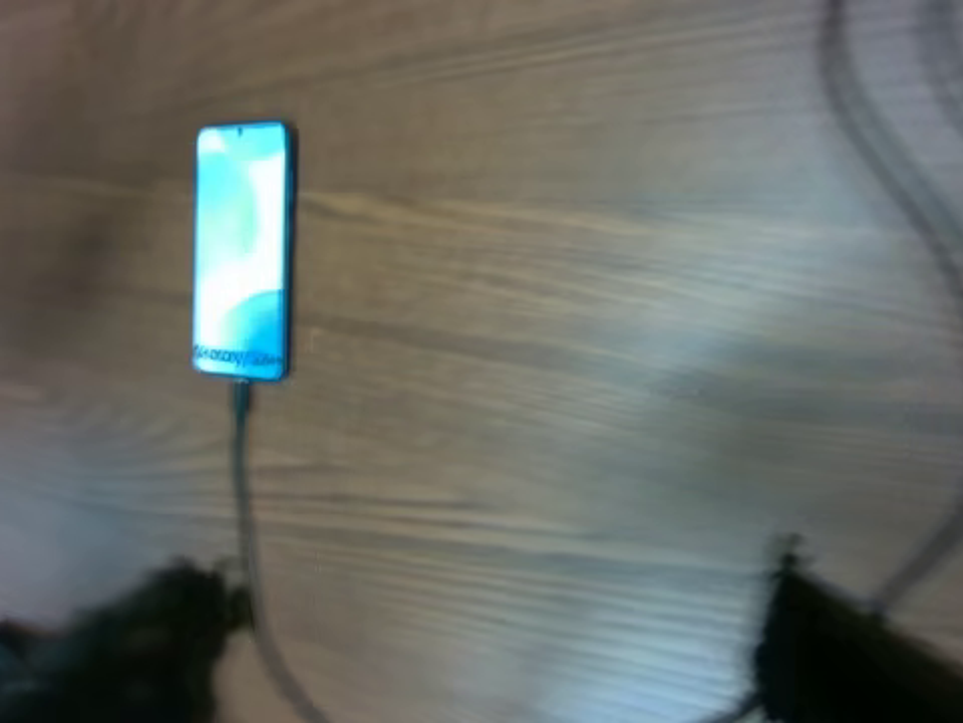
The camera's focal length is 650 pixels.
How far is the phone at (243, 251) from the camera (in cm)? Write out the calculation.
Real size ≈ 15.9 cm
Opposite edges: (242, 378), (246, 123)
Apparent size = √((246 − 242)² + (378 − 123)²) = 255 px
Depth = focal length × real size ÷ apparent size = 650 × 15.9 ÷ 255 = 40.5 cm
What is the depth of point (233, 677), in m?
0.442
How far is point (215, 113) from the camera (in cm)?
42.1
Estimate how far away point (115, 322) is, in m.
0.466
